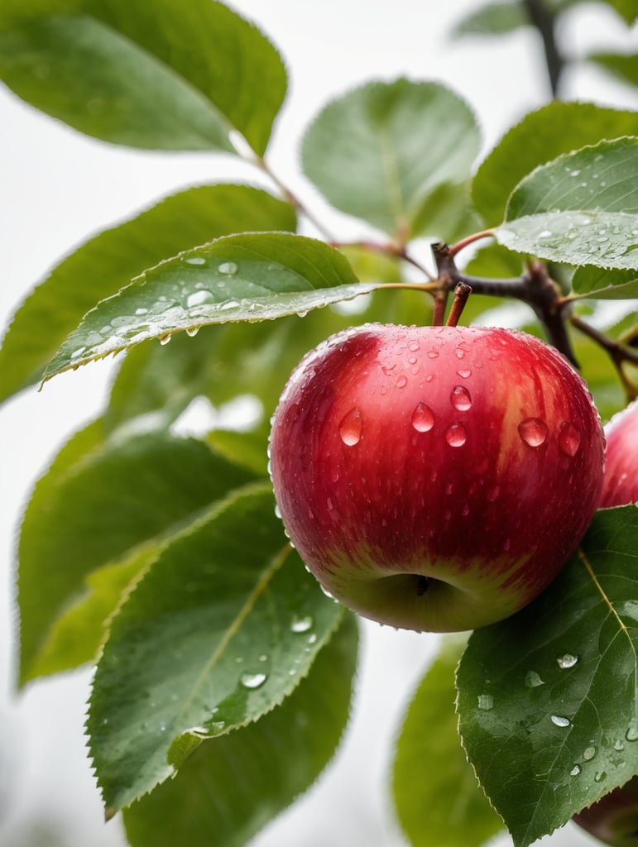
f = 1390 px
### Teleop here, how wide is the red apple at (435,469) so I can set the jaws?
7.3 cm.

### Please determine how far apart the red apple at (435,469) and the green leaf at (215,293) are.
6.4 cm.

### I'd like the distance from the camera to the red apple at (435,469).
30.1 cm.

### distance from camera to the green leaf at (215,293)?
31.6 cm.

